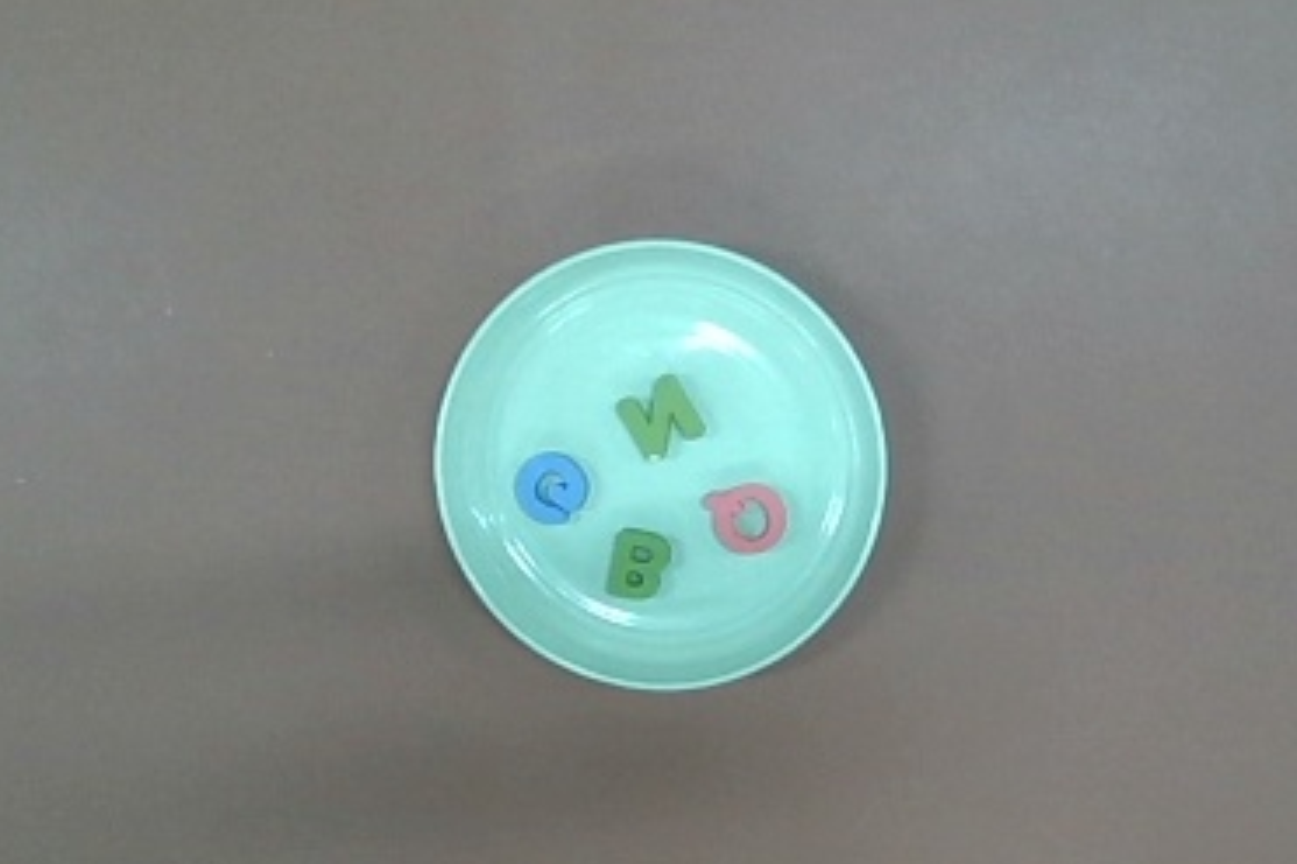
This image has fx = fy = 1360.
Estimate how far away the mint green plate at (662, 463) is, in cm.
59.4
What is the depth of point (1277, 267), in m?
0.596
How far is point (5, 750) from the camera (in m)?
0.649
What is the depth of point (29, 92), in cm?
59.5
